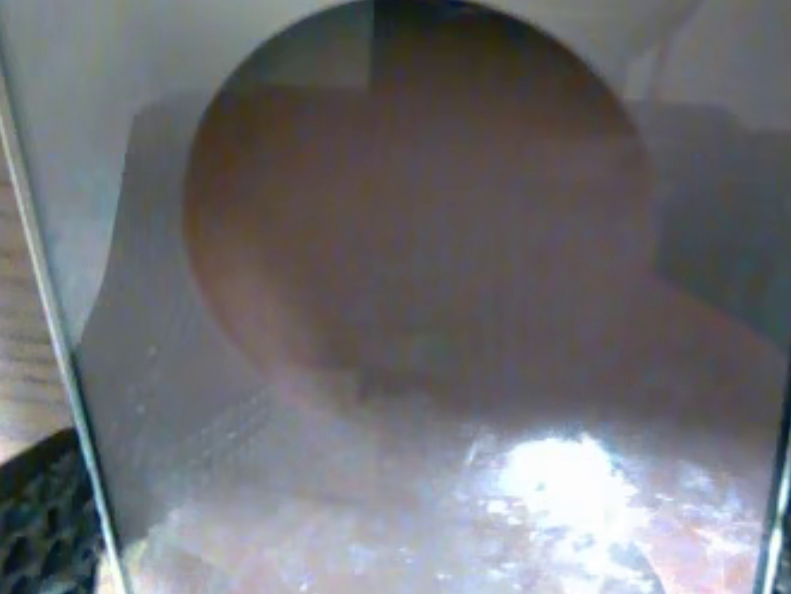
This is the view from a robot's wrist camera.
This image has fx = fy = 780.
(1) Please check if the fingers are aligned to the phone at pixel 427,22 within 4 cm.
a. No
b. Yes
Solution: a
